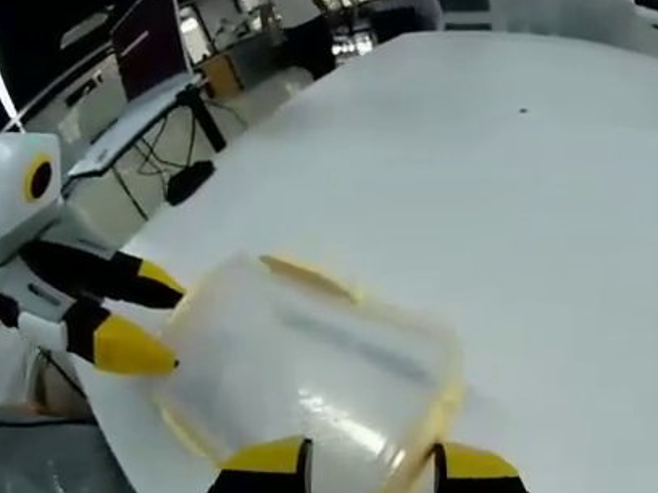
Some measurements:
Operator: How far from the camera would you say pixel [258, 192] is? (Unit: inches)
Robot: About 17.1 in from the camera.
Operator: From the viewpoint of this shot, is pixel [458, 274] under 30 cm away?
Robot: Yes.
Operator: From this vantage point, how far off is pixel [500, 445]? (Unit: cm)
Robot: Roughly 14.5 cm from the viewpoint.
